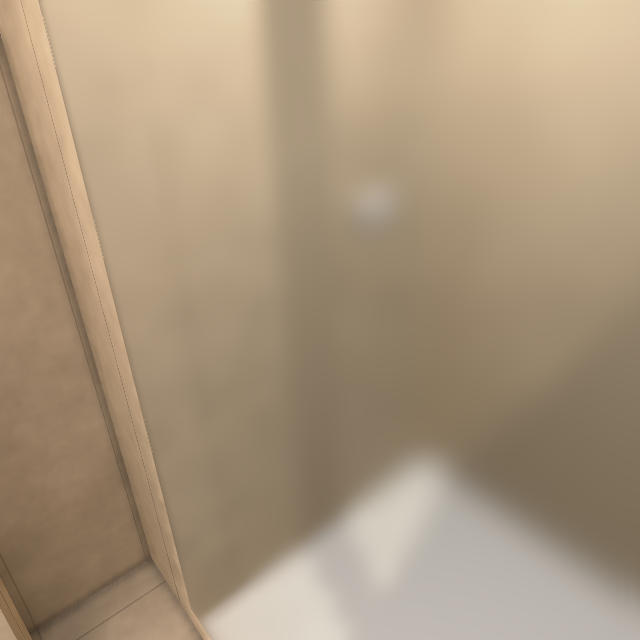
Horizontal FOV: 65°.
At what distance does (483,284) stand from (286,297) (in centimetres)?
6.7

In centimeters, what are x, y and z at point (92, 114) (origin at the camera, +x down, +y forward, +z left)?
(-8.9, 21.8, 9.8)

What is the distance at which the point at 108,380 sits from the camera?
1503 mm

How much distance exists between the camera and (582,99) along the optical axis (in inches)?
2.75

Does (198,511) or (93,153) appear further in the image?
(198,511)

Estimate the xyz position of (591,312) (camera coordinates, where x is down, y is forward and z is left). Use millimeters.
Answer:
(-1, 79, -42)

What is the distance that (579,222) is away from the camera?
0.076 metres

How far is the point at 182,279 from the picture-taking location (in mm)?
202

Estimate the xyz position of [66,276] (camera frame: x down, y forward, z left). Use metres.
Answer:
(-0.122, 1.424, 0.714)

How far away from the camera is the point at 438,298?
0.335 feet

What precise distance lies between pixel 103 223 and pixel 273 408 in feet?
0.485

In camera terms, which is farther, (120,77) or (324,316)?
(120,77)

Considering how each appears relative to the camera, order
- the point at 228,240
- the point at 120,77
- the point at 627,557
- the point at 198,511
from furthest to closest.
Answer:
the point at 198,511 → the point at 120,77 → the point at 228,240 → the point at 627,557

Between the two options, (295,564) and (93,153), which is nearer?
(295,564)

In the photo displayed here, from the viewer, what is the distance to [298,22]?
10.6 cm

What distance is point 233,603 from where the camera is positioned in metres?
0.312

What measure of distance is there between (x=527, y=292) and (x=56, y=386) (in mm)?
1660

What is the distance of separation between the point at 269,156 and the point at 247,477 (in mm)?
144

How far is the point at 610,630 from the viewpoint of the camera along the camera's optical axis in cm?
9.6

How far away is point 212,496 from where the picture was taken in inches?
10.64

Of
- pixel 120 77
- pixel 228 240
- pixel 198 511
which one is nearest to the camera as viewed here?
pixel 228 240

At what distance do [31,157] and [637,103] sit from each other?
1479 millimetres

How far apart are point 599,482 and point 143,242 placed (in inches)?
7.67
